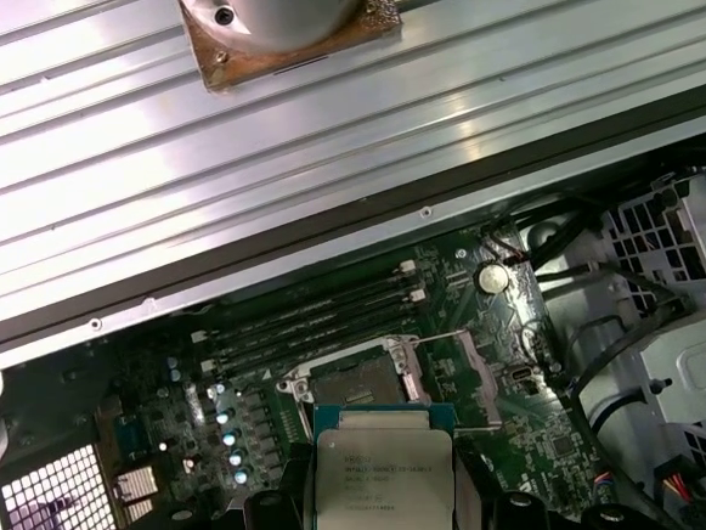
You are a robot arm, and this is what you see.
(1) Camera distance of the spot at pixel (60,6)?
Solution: 37.9 cm
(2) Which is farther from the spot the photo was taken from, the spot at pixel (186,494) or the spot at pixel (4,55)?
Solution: The spot at pixel (4,55)
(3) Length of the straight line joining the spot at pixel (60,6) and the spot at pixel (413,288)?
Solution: 35.2 cm
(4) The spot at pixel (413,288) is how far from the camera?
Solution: 32.1 cm
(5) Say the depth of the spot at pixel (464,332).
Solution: 33.1 cm
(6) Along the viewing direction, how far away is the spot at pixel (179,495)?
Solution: 32.4 cm
